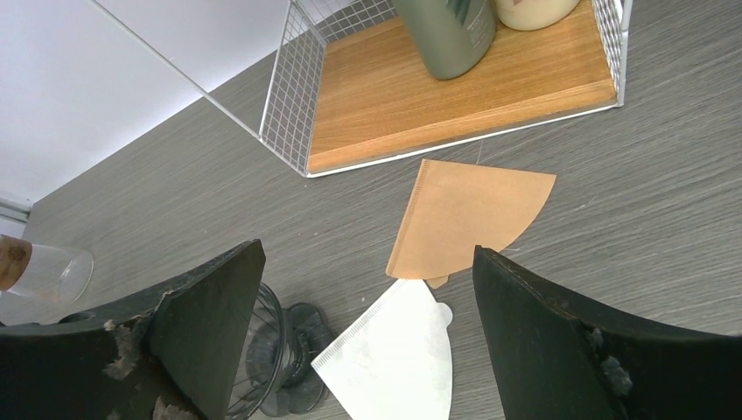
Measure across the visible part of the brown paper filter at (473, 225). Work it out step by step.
Physical size: about 9.7 cm
Edges: (408, 204), (514, 239)
Size in the image = sqrt((514 - 408)^2 + (239 - 204)^2) = 112 px
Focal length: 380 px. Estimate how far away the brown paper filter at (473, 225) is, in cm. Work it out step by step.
Depth = focal length * physical size / size in the image = 380 * 9.7 / 112 = 32.9 cm
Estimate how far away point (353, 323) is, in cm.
32.2
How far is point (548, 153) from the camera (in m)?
0.305
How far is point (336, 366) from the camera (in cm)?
31.0
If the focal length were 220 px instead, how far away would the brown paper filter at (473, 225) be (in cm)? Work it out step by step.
Depth = focal length * physical size / size in the image = 220 * 9.7 / 112 = 19.1 cm
